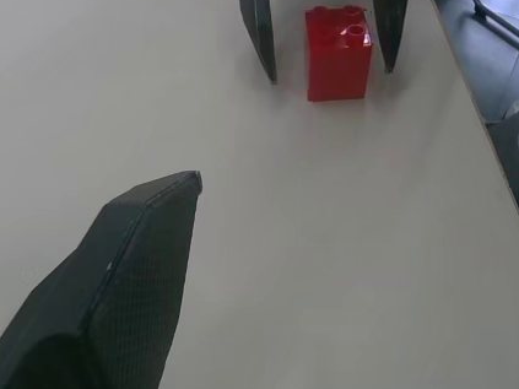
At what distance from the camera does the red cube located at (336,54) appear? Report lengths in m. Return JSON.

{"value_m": 0.237}

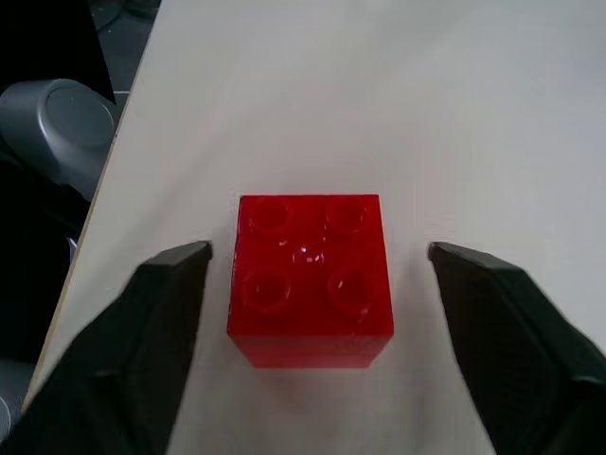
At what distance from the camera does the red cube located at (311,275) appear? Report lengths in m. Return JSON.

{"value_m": 0.078}

